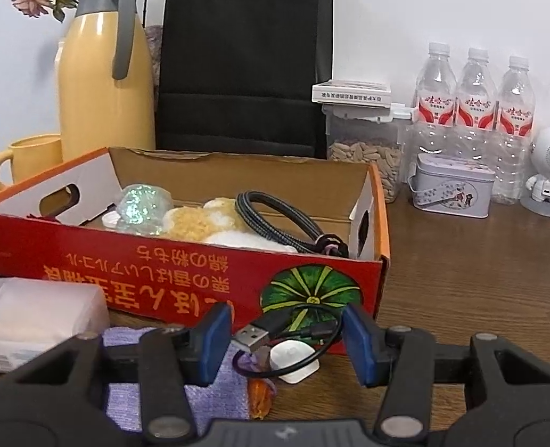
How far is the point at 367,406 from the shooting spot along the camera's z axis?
199 millimetres

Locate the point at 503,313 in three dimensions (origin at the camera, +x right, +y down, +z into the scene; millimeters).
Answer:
(183, 73, 275)

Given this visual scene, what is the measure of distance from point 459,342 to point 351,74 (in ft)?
1.550

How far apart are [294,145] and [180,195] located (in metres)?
0.173

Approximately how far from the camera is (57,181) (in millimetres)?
375

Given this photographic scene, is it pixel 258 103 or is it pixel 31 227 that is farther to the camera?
pixel 258 103

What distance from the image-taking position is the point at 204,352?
0.313 ft

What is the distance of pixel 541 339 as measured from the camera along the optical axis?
0.240 meters

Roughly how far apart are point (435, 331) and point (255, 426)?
9.40 inches

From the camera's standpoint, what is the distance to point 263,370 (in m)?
0.206

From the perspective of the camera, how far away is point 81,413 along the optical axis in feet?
0.184

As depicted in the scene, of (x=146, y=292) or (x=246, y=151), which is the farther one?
(x=246, y=151)

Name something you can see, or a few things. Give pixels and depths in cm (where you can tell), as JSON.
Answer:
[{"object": "braided dark cord", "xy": [286, 222]}, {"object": "white round puck", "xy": [294, 357], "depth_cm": 21.5}, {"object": "printed pumpkin", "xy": [312, 293], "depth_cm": 22.2}, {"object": "silver USB plug", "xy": [257, 333]}]

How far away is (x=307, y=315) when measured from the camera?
0.226 meters

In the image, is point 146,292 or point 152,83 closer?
point 146,292

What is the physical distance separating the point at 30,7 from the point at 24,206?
1.249 feet

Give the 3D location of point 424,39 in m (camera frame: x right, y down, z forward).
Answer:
(0.230, -0.286, 0.536)

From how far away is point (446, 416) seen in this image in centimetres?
18.5
